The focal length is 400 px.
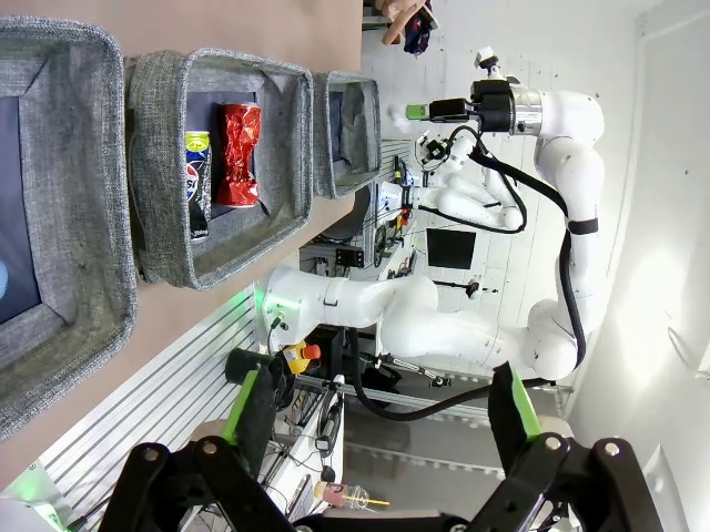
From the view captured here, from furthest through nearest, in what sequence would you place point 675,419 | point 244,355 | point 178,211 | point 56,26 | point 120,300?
point 675,419, point 244,355, point 178,211, point 120,300, point 56,26

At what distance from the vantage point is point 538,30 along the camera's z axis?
2.670 meters

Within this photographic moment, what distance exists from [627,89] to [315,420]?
3.440 metres

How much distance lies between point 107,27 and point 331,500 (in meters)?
1.332

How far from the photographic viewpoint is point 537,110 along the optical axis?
589 mm

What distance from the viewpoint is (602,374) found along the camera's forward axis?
306.1 centimetres

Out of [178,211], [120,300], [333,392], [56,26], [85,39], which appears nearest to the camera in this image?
[56,26]

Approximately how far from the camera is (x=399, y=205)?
82.80 inches

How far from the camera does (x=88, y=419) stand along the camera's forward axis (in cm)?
44.9

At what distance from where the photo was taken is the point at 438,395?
3.938m

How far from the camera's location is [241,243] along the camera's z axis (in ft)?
1.613

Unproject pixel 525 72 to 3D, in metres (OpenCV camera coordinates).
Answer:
(1.389, -1.663, 2.857)

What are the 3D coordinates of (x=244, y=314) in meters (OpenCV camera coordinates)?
(-0.254, 0.093, 0.872)

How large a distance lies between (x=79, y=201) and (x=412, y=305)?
26.88 inches

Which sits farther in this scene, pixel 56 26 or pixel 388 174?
pixel 388 174

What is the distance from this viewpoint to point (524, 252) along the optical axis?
344.0cm

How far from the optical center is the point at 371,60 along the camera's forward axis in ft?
10.553

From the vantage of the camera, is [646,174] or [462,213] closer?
[462,213]

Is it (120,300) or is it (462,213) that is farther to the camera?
(462,213)

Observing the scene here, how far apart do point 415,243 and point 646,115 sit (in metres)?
2.258

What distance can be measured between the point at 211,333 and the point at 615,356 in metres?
3.315

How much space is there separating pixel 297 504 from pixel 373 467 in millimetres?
2272

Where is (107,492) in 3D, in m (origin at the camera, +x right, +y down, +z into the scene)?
(-0.388, 0.340, 0.467)
